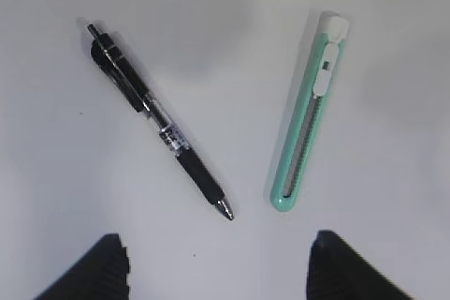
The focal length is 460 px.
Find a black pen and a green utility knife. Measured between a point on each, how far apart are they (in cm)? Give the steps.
Black pen: at (107, 54), depth ≈ 27.2 cm
Green utility knife: at (333, 26), depth ≈ 28.7 cm
Difference in the image plane ≈ 13.9 cm
Depth difference = 28.7 − 27.2 = 1.5 cm
Total distance = √(difference in the image plane² + depth difference²) = √(13.9² + 1.5²) = 14.0 cm
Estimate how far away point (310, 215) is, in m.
0.31
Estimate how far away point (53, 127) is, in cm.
28.1
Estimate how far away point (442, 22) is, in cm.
30.5
